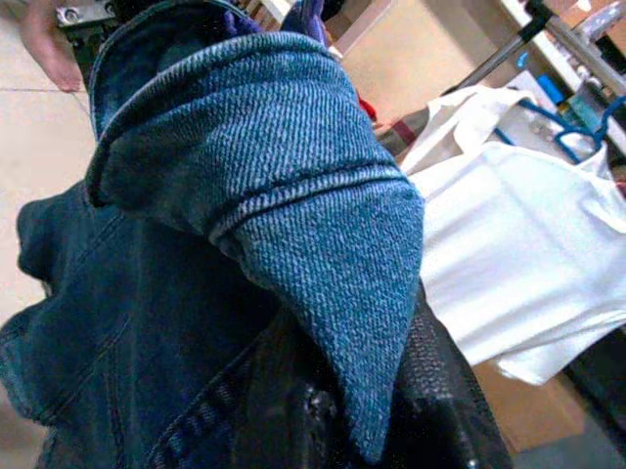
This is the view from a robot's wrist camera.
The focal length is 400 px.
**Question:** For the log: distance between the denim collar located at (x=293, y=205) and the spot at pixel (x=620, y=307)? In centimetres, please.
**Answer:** 69.1

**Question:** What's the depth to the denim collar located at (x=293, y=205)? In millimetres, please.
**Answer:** 62

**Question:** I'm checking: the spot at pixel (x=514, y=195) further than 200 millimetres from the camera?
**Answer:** yep

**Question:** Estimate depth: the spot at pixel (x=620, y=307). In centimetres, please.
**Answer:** 57.1

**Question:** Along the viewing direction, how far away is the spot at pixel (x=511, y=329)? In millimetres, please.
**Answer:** 616

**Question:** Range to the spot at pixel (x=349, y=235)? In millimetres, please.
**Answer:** 62

